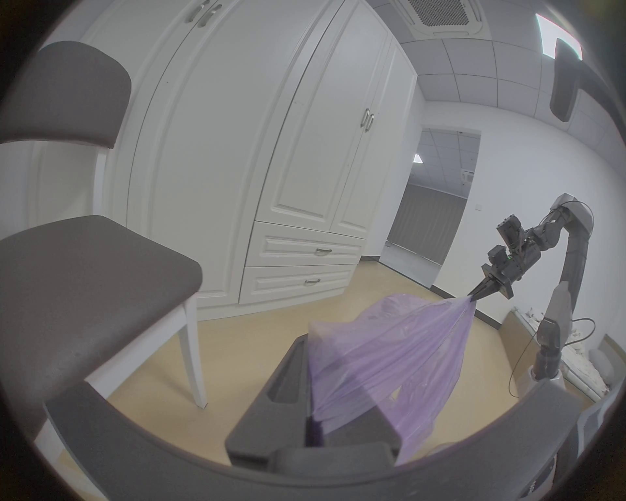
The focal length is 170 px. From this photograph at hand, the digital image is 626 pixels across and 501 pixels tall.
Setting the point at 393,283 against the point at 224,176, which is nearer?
the point at 224,176

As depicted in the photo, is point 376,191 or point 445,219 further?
point 445,219

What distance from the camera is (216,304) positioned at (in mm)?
603

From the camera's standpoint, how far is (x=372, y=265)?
2.32 m

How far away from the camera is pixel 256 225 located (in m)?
0.58

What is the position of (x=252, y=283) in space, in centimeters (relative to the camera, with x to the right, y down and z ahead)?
(-25.0, 13.5, 67.7)

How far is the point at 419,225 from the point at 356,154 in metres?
6.20

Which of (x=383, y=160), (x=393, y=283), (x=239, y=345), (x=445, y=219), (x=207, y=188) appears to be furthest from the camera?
(x=445, y=219)

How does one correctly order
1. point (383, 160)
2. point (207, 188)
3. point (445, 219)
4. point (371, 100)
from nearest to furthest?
point (207, 188) < point (371, 100) < point (383, 160) < point (445, 219)

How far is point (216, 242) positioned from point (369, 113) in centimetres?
91.0

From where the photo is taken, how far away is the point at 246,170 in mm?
482

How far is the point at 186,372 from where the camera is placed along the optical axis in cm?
37.4

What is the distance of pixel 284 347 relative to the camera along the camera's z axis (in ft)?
2.07

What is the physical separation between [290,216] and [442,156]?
471.2cm

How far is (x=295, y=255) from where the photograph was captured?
75.9 cm

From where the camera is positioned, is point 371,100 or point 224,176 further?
point 371,100

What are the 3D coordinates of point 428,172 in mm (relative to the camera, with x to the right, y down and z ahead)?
(3680, -2533, 4420)

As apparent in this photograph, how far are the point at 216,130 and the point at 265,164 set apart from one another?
7.32 inches

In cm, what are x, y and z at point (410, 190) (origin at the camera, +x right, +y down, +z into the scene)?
(378.5, -237.7, 577.3)

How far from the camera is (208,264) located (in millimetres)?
523

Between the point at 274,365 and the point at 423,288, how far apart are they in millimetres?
2241

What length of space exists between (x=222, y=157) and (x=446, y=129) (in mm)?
3064

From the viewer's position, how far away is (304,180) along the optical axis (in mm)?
630
